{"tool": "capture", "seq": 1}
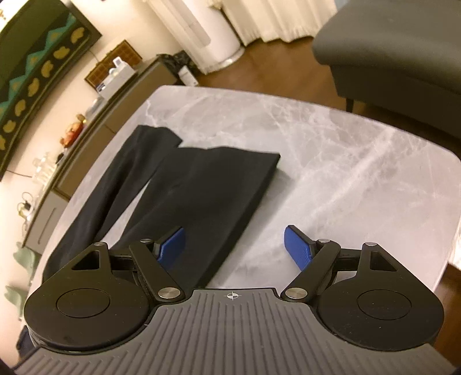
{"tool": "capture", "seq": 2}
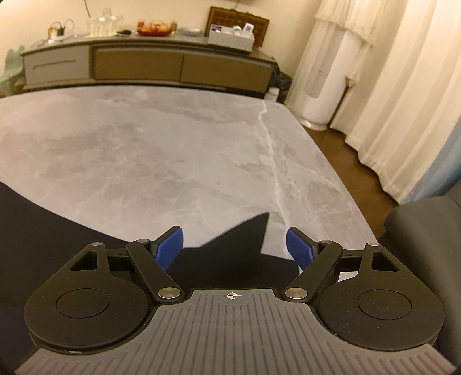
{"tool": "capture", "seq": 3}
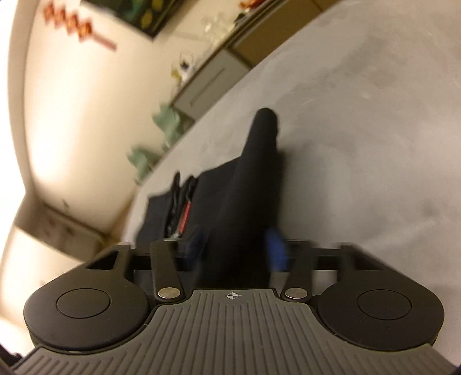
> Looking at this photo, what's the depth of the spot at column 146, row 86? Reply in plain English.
It's about 67.3 in away.
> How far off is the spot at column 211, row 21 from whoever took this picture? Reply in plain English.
42.6 in, roughly.
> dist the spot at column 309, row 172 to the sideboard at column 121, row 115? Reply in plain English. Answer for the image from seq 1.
It comes to 58.9 in.
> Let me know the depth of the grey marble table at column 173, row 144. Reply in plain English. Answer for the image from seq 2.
It's 11.1 in away.
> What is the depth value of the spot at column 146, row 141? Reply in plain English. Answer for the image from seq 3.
Estimated at 88.7 in.
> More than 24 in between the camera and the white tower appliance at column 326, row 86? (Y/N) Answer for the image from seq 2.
Y.
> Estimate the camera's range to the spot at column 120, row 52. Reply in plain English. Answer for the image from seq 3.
55.2 in.
